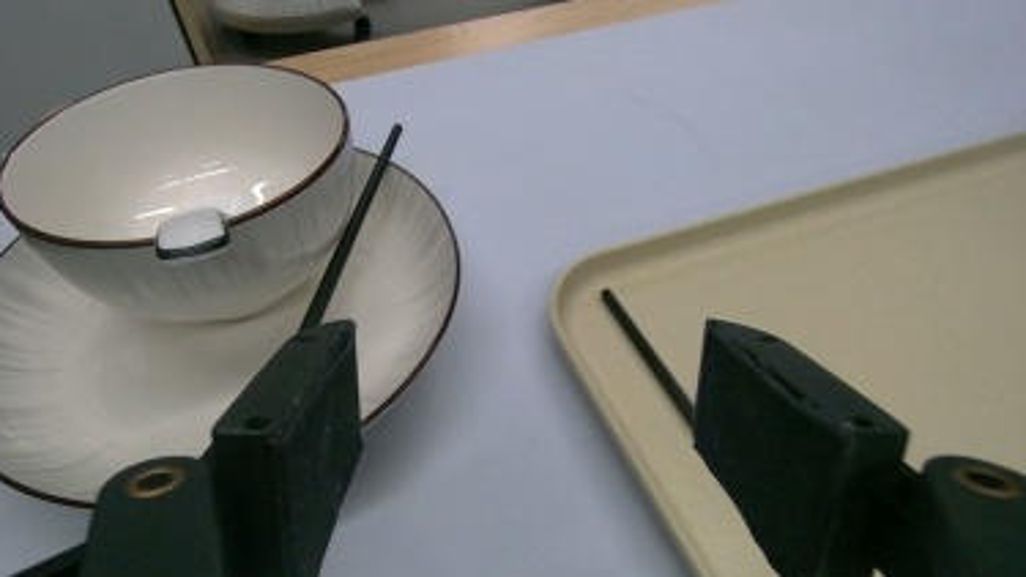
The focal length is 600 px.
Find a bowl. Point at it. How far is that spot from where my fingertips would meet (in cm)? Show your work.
Where the fingertips would meet: pixel (518, 367), depth ≈ 11.4 cm
Bowl: pixel (176, 187), depth ≈ 24.6 cm
Forward = object depth - fingertip depth = 24.6 - 11.4 = 13.2 cm
Right of the fingertips ≈ -13.1 cm
Down from the fingertips ≈ -6.6 cm
Total distance = √(forward² + right² + down²) = √(13.2² + (-13.1)² + (-6.6)²) = 19.7 cm
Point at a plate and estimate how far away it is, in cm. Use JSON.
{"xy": [91, 389], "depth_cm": 21.9}
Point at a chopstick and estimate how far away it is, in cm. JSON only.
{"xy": [329, 283], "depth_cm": 20.9}
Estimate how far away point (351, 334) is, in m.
0.097
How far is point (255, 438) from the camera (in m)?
0.068
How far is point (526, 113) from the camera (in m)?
0.342
